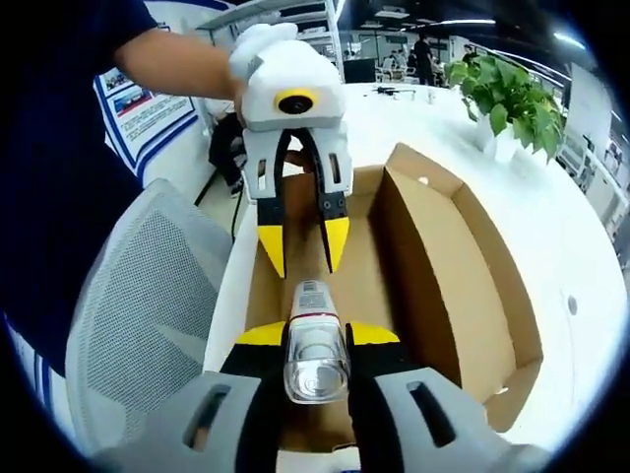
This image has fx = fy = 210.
Q1. From the camera, how far is the point at (461, 277)?
A1. 6.4 inches

Q2. Distance of the bottle at (316, 345) relative to the box at (442, 257)?
A2. 5.9 inches

Q3. How far does the box at (442, 257) lie from the point of view of this shot?
A3. 6.6 inches

Q4. Please report the distance between the lens and the bottle at (316, 345).
A4. 3.2 inches

Q5. If I'm looking through this camera, how far away is the point at (310, 104)?
A5. 4.6 inches

Q6. Please tell me the depth of the point at (309, 146) as seen from the camera.
A6. 6.9 inches

Q7. What's nearer the camera in this picture, the point at (392, 200) or the point at (293, 164)?
A7. The point at (293, 164)

